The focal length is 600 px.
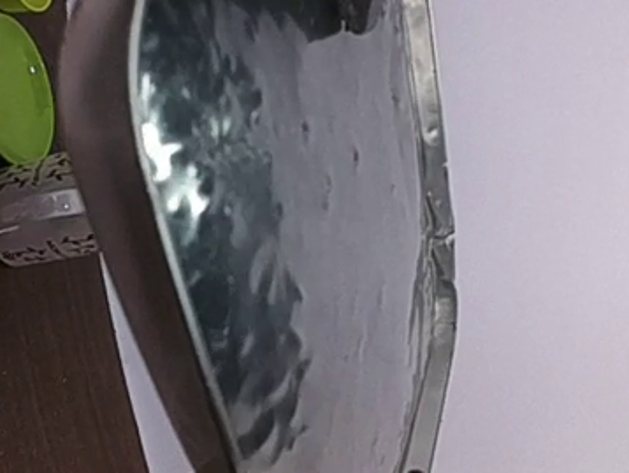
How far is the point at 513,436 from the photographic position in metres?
0.691

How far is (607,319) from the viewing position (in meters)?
0.683

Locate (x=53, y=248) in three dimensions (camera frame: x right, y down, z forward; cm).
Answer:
(-21.0, 1.3, 45.0)

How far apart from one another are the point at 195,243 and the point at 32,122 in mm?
562

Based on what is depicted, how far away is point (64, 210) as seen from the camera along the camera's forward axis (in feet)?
1.366

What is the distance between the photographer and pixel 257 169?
78 mm

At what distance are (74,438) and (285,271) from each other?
0.531 m

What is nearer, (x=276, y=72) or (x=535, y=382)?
(x=276, y=72)

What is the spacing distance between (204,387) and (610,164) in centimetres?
73.2

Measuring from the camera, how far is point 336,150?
0.381 feet

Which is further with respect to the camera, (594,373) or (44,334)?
(594,373)

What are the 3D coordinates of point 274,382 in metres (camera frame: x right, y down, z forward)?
(-0.005, 0.020, 0.079)

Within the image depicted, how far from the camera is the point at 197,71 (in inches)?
2.43

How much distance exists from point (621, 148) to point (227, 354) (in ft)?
2.419

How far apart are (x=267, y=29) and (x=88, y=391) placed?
0.578 meters

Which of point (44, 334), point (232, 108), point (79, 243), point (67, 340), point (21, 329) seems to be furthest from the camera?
point (67, 340)

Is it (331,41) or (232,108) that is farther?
(331,41)

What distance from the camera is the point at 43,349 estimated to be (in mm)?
508

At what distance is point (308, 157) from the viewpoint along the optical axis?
9.9cm

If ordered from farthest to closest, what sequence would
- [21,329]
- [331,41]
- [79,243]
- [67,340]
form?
[67,340] > [21,329] > [79,243] > [331,41]

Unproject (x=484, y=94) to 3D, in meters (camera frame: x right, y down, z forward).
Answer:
(0.205, -0.169, 0.685)

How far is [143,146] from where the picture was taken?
51 mm

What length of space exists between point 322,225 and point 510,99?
645mm
